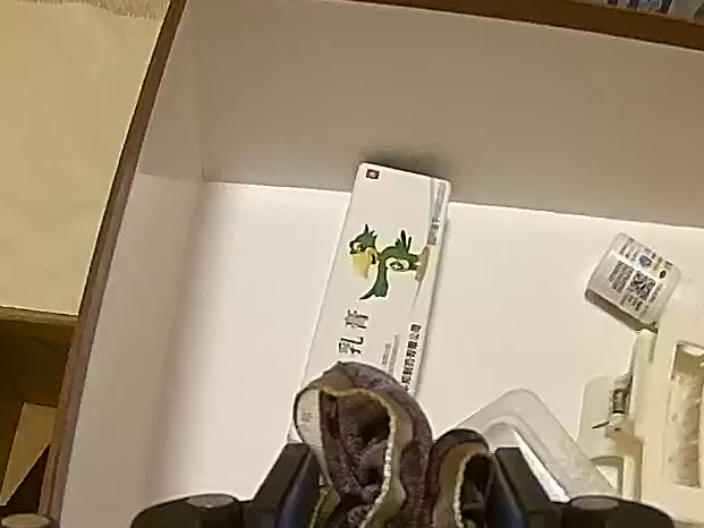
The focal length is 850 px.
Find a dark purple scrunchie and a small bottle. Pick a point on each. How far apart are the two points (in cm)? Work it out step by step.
Dark purple scrunchie: at (395, 517), depth ≈ 13.5 cm
Small bottle: at (638, 279), depth ≈ 33.1 cm
Offset across the image ≈ 10.1 cm
Depth offset = 33.1 - 13.5 = 19.6 cm
Distance = √(offset across the image² + depth offset²) = √(10.1² + 19.6²) = 22.0 cm
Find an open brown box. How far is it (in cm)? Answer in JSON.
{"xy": [576, 13], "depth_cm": 28.5}
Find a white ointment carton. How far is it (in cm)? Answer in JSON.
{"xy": [386, 279], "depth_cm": 31.1}
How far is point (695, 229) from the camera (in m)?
0.38
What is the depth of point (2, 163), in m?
0.70
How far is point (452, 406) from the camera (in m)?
0.31
